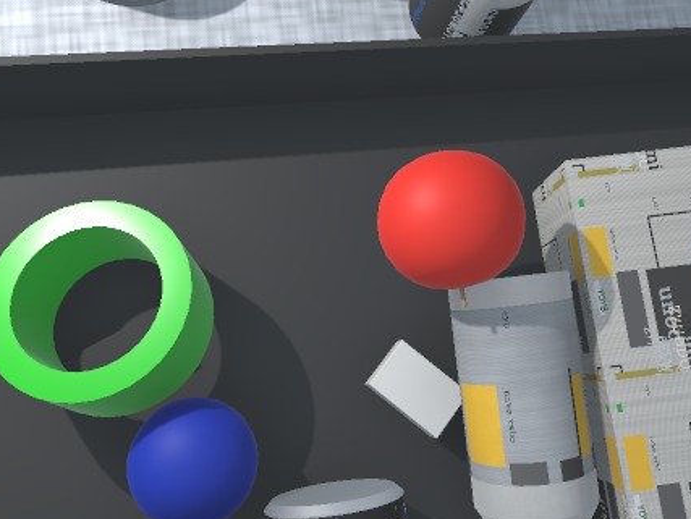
depth to the bottle seen at [528, 426] (centimeters): 35.3
true distance the surface at [436, 464] to the bottle seen at [528, 426] (centimeters): 8.4
depth to the ball seen at [191, 464] (centimeters): 33.7
measured depth of the surface at [434, 385] (centimeters): 40.7
